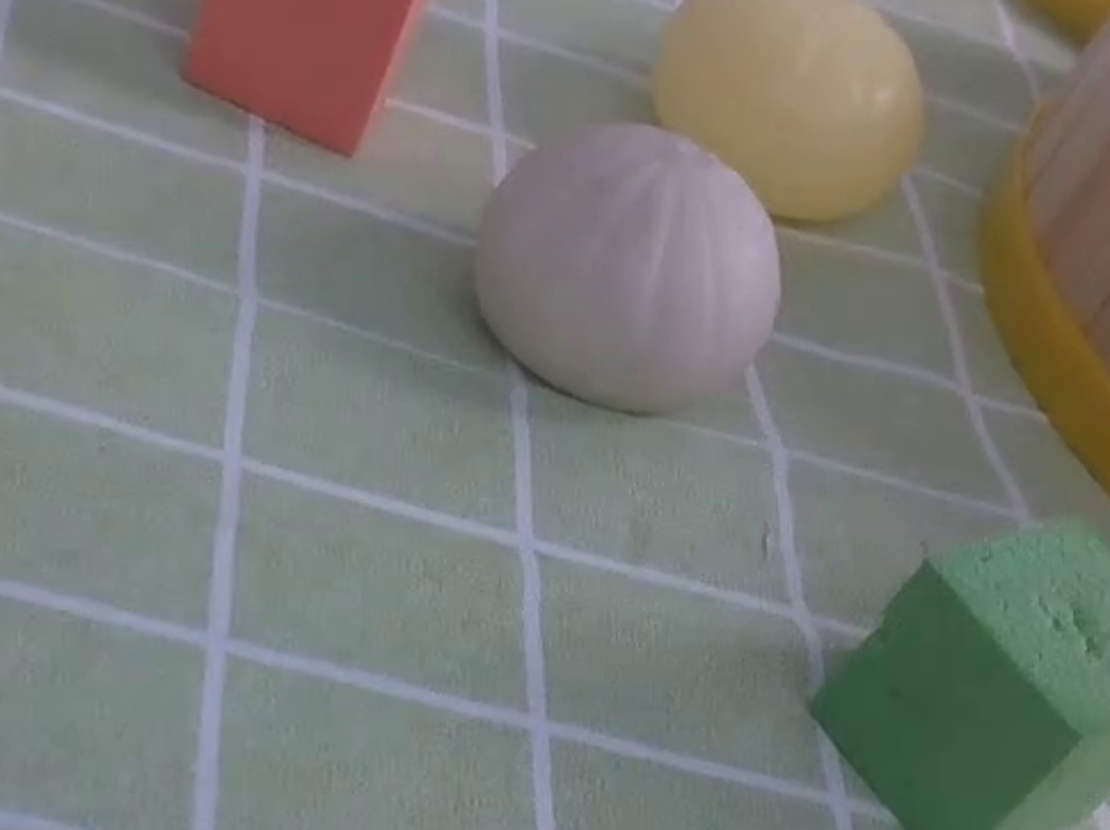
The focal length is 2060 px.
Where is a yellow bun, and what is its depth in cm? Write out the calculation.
Position in the image: (781, 62)
Edge pixels: (688, 1), (901, 177)
Size in the image = sqrt((901 - 688)^2 + (177 - 1)^2) = 276 px
Real size: about 5.4 cm
Depth = focal length * real size / size in the image = 2060 * 5.4 / 276 = 40.3 cm
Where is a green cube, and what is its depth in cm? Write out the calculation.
Position in the image: (1024, 673)
Edge pixels: (910, 580), (1103, 797)
Size in the image = sqrt((1103 - 910)^2 + (797 - 580)^2) = 290 px
Real size: about 4.3 cm
Depth = focal length * real size / size in the image = 2060 * 4.3 / 290 = 30.5 cm
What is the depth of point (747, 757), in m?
0.301
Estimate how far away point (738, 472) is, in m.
0.348
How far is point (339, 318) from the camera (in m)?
0.341
